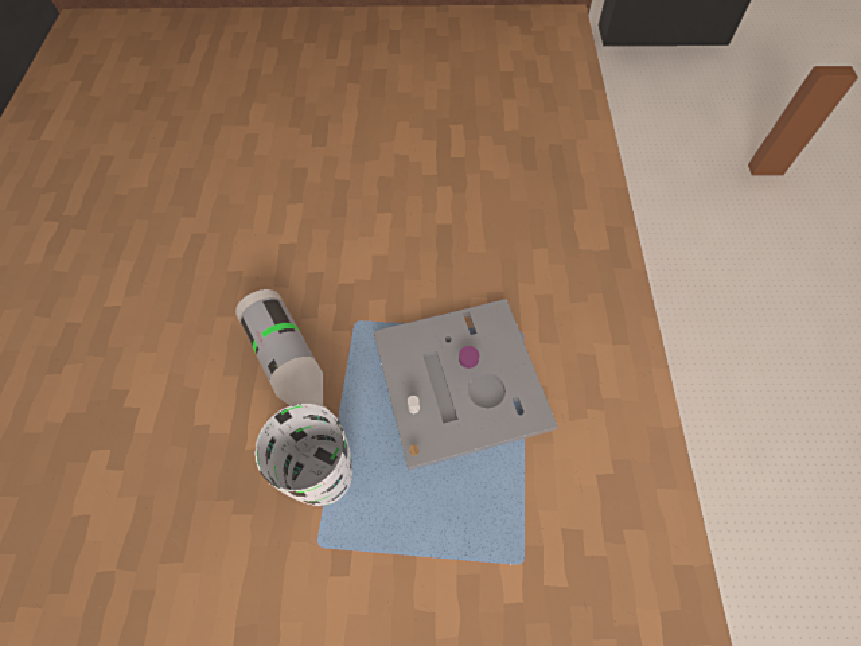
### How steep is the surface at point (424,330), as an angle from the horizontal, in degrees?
0

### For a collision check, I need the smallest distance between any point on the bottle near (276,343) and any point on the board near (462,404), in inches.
3

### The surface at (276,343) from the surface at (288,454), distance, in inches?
5

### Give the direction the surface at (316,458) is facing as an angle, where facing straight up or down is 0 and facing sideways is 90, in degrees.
0

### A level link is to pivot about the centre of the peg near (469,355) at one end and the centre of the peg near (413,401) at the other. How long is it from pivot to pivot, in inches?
4

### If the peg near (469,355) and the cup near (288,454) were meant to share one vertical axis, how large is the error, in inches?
9

